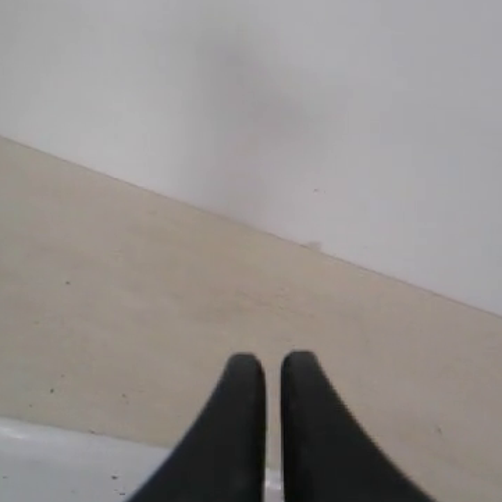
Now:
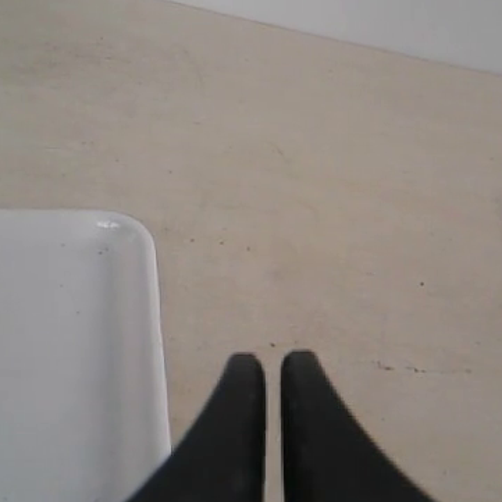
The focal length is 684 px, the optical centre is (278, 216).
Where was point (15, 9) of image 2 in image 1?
[214, 254]
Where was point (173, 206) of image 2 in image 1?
hidden
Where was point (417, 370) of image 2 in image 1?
out of view
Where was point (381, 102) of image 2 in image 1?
out of view
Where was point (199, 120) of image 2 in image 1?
[362, 382]
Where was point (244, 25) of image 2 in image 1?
[411, 291]
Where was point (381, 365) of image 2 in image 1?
out of view
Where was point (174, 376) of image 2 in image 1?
out of view
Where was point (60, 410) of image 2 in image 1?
out of view
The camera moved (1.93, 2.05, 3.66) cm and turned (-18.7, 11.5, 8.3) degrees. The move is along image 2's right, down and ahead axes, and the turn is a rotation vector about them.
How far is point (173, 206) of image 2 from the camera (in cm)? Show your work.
In image 1: hidden, so can't triangulate
Depth ≈ 41.9 cm
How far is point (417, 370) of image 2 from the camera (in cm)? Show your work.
In image 1: out of view, so can't triangulate
Depth ≈ 34.9 cm
